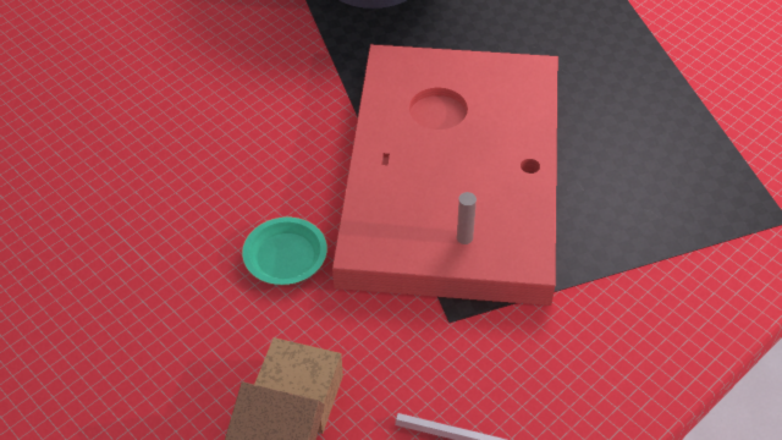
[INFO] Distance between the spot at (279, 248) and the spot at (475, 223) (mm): 137
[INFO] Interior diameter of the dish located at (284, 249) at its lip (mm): 49
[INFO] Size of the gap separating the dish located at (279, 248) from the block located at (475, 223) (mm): 8
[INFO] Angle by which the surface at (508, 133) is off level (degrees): 0
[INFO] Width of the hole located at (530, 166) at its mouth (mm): 14
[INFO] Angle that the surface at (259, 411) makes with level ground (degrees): 21
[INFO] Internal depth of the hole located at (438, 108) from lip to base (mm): 9
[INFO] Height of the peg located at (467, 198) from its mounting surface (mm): 41
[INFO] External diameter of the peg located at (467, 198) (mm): 11
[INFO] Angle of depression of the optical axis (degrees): 51
